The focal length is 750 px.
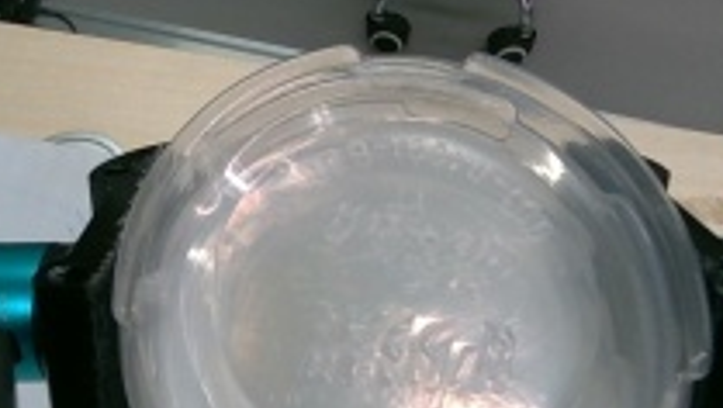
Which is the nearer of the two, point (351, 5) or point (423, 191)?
point (423, 191)

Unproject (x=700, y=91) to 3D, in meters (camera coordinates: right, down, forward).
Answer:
(0.493, -0.167, 1.144)

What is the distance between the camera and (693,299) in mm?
81

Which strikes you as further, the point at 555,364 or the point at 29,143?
the point at 29,143

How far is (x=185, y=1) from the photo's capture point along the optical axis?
119.3 cm

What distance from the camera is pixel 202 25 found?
1.169 meters

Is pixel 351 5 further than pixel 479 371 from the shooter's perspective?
Yes

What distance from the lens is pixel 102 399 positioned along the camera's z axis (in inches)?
3.17

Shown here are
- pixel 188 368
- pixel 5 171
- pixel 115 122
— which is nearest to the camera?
pixel 188 368

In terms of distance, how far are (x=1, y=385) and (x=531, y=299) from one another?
0.053 metres

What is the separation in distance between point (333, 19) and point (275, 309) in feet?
3.781

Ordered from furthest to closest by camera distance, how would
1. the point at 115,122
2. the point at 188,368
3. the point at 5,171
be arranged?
the point at 115,122 → the point at 5,171 → the point at 188,368

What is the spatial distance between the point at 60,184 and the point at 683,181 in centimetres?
25.5

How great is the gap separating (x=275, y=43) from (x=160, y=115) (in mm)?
854

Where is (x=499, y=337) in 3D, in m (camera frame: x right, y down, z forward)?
(0.014, 0.014, 0.082)

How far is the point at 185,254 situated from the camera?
82 mm

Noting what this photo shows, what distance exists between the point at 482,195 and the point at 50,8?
48.73 inches

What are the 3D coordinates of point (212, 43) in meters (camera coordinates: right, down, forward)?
(-0.235, -0.253, 1.154)

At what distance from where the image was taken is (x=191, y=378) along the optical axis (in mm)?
78

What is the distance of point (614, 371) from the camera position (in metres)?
0.081

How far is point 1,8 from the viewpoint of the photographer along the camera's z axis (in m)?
1.147

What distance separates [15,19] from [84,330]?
4.001 feet

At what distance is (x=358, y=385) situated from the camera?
8.0cm
